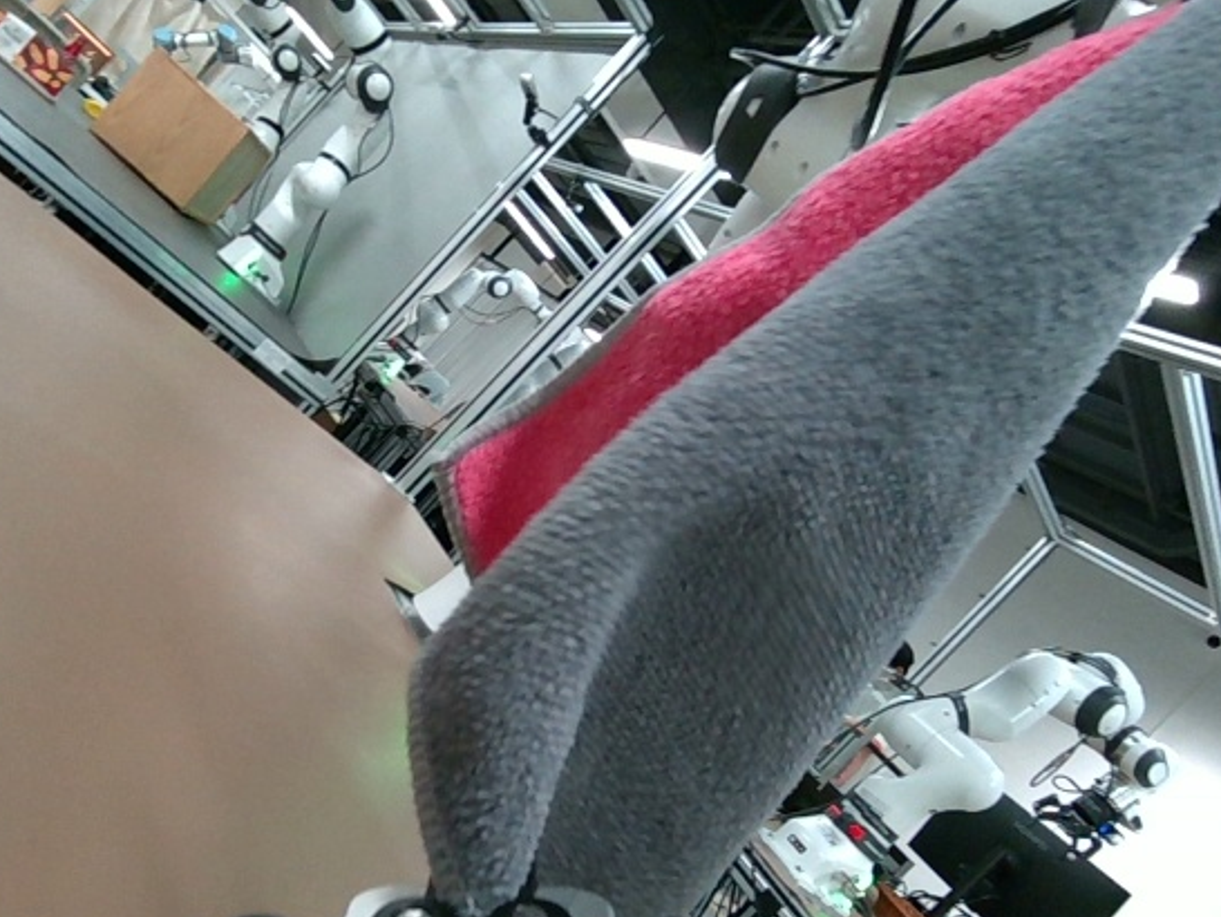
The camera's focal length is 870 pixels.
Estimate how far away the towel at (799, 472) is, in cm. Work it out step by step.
Real size ≈ 18.5 cm
Opposite edges: (457, 907), (1147, 33)
Size in pixels = sqrt((1147 - 457)^2 + (907 - 33)^2) = 1114 px
Depth = focal length * real size / size in pixels = 870 * 18.5 / 1114 = 14.4 cm
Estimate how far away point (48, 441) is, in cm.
61.0
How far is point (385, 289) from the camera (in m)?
2.421
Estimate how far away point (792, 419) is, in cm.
13.9
